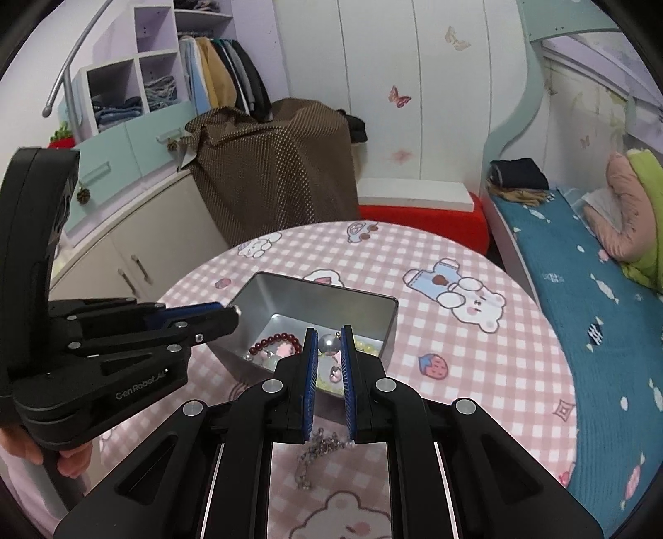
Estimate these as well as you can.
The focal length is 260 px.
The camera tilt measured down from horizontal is 39°.
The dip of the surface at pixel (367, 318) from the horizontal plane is 90°.
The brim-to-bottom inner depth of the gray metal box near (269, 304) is 0.07 m.
